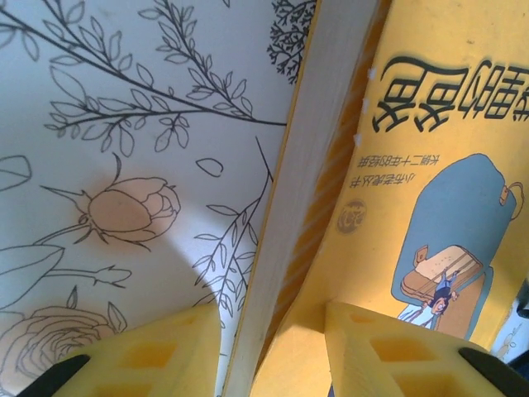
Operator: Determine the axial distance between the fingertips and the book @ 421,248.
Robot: Roughly 1.6 centimeters.
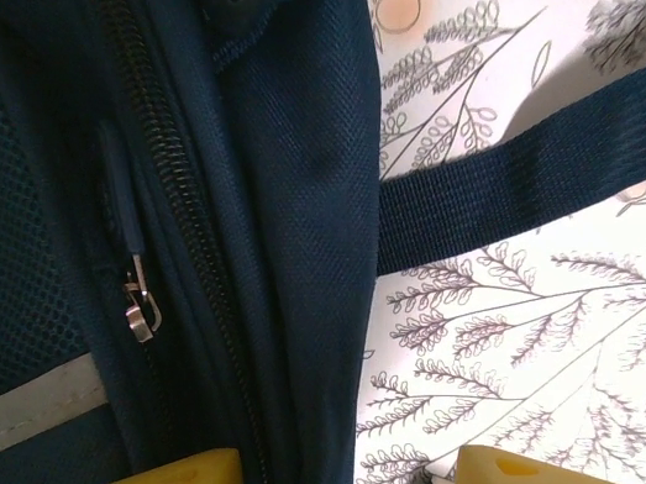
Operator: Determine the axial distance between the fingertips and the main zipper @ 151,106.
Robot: Roughly 2.2 centimeters.
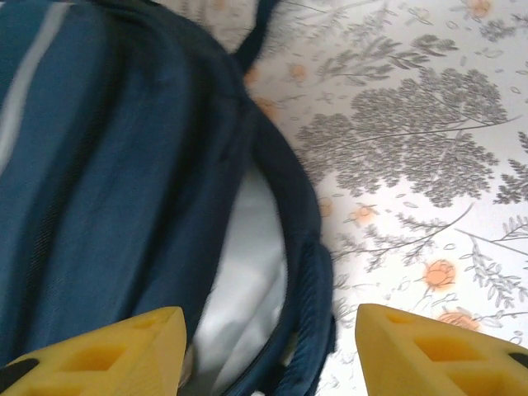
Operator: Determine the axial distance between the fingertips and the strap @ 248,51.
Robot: Roughly 24.3 centimeters.
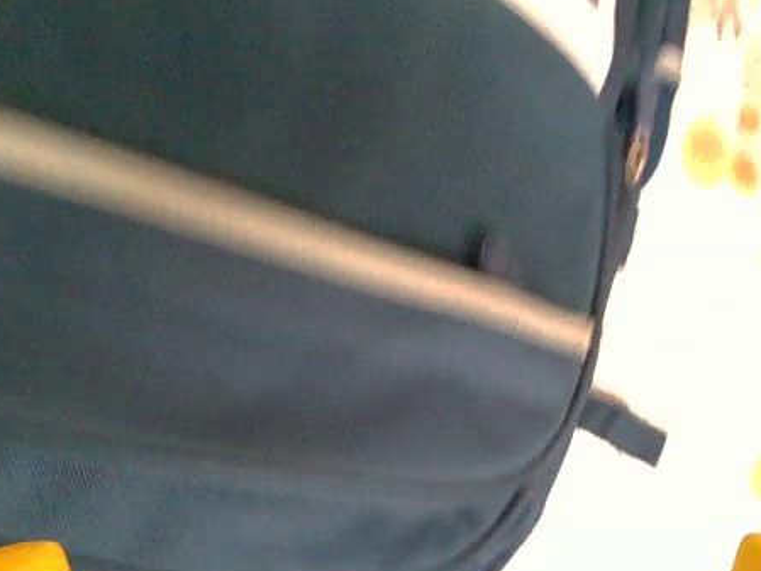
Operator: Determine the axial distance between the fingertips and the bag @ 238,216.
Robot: Roughly 8.7 centimeters.
